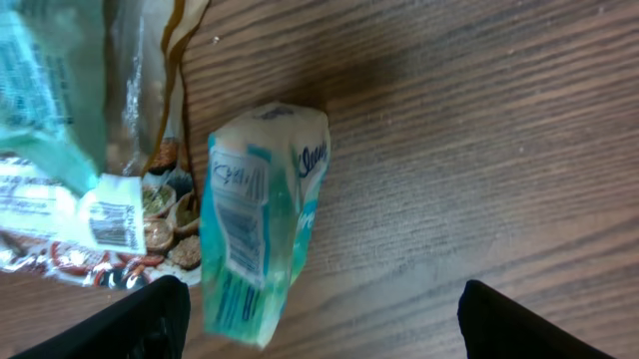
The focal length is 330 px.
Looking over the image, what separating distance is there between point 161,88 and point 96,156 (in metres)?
0.03

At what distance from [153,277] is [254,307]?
2.70 inches

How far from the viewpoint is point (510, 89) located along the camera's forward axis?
0.386 feet

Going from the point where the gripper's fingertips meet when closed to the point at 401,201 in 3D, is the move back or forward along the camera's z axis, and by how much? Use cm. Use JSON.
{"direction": "forward", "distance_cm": 4.4}

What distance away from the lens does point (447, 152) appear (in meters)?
0.13

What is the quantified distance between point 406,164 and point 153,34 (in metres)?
0.10

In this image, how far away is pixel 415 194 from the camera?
0.14 m

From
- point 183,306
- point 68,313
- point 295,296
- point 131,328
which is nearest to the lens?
point 131,328

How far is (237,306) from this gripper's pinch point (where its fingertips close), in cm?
2.9

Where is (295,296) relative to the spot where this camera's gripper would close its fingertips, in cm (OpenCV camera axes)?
(-1.2, 2.6, 7.1)

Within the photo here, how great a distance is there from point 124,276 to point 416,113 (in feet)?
0.47

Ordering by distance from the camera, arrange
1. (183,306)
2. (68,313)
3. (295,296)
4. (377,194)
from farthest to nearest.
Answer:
(68,313)
(295,296)
(377,194)
(183,306)

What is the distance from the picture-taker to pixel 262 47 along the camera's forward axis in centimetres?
12.1

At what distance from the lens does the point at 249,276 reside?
10.0 centimetres

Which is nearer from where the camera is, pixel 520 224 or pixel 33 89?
pixel 33 89

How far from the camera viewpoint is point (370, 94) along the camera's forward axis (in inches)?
4.86

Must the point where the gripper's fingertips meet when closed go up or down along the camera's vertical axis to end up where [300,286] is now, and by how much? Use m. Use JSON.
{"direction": "down", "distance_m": 0.020}

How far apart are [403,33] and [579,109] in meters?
0.07

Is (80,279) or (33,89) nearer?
(33,89)

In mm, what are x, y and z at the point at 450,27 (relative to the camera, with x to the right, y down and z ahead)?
(45, -53, 112)

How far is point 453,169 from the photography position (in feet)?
0.43

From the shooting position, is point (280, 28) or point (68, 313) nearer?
point (280, 28)

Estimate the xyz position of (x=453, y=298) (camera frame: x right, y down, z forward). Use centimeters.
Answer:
(6.5, 5.7, 15.6)

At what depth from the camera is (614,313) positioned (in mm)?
150

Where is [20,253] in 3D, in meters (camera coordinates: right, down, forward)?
(-0.122, 0.030, 0.130)

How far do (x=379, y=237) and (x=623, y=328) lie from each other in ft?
0.41

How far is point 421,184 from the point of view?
13.6 cm
